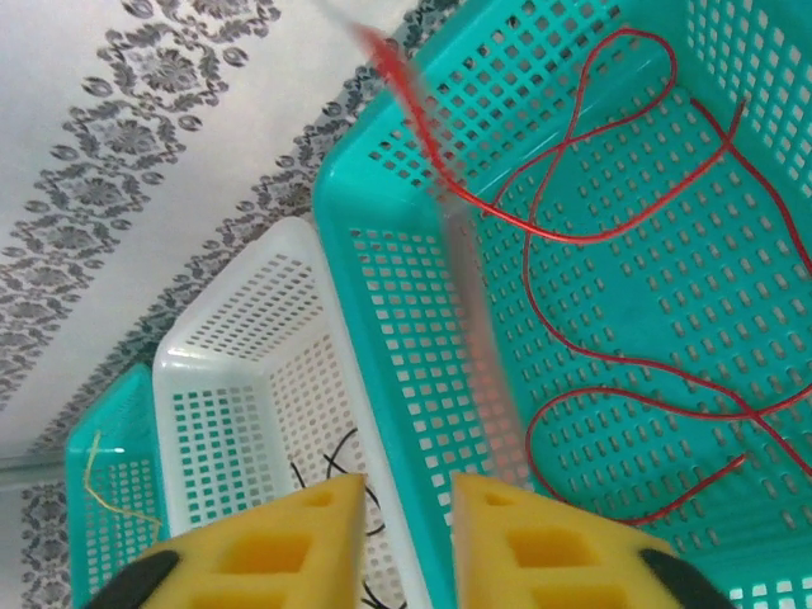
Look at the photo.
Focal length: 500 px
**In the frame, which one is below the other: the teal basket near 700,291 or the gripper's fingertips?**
The gripper's fingertips.

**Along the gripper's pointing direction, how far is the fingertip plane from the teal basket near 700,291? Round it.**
About 18 cm.

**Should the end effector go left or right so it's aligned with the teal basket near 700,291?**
Right.

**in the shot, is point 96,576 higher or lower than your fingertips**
Lower.

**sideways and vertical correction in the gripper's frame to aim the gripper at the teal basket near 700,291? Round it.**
Right by 17 cm, then down by 4 cm.

